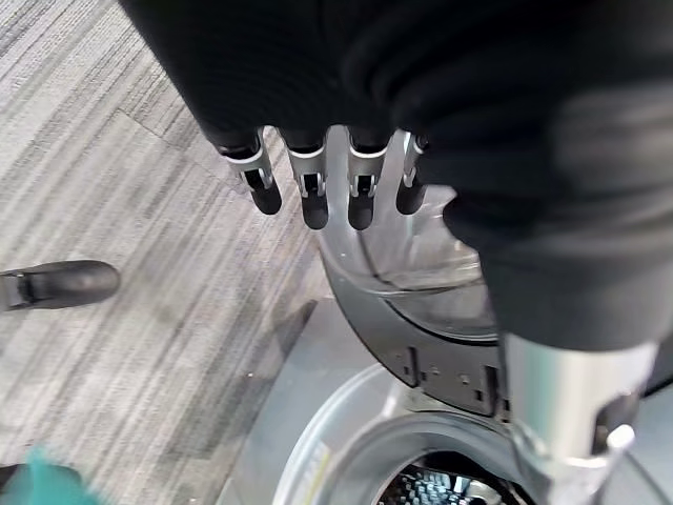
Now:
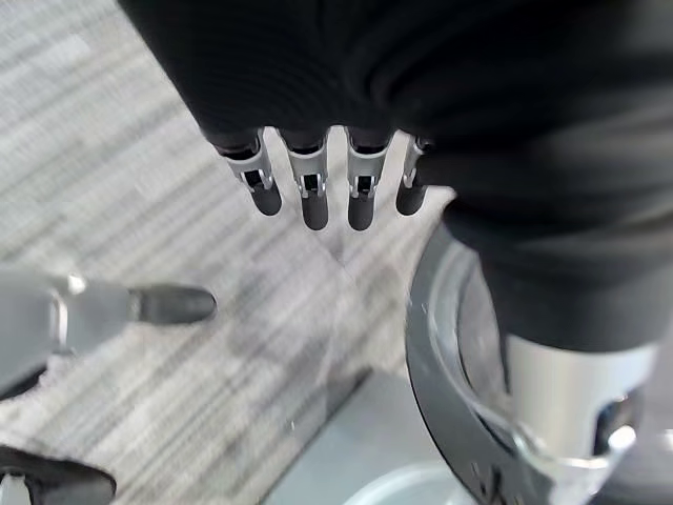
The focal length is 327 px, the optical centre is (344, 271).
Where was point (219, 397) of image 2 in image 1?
[161, 366]
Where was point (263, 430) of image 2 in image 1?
[219, 386]
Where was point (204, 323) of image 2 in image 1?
[116, 298]
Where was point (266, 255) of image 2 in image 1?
[164, 210]
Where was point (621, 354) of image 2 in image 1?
on the gripper
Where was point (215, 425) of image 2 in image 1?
[165, 395]
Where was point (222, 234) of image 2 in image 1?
[104, 198]
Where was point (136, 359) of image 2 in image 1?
[52, 352]
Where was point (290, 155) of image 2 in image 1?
on the gripper
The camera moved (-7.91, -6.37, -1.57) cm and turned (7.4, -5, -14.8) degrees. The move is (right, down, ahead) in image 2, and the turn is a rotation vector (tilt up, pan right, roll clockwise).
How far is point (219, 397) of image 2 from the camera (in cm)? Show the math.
Same point in image 1: (161, 366)
Lens distortion: small
With the camera's turn undone = (161, 366) rotated by (-7.4, 5, 14.8) degrees = (168, 361)
Disparity in x = 168 - 219 = -51 px
Pixels from centre = 168 - 344 = -176 px
Depth = (focal length × move right - pixels from centre × move ahead) / disparity = (327 × (-7.91) - (-176) × (-1.57)) / (-51) = (-2586.57 - 276.32) / (-51) = -2862.89 / (-51) = 56.1 cm
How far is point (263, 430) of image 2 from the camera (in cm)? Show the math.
Same point in image 1: (219, 386)
Lens distortion: small
With the camera's turn undone = (219, 386) rotated by (-7.4, 5, 14.8) degrees = (215, 397)
Disparity in x = 215 - 263 = -48 px
Pixels from centre = 215 - 344 = -129 px
Depth = (focal length × move right - pixels from centre × move ahead) / disparity = (327 × (-7.91) - (-129) × (-1.57)) / (-48) = (-2586.57 - 202.53) / (-48) = -2789.1 / (-48) = 58.1 cm
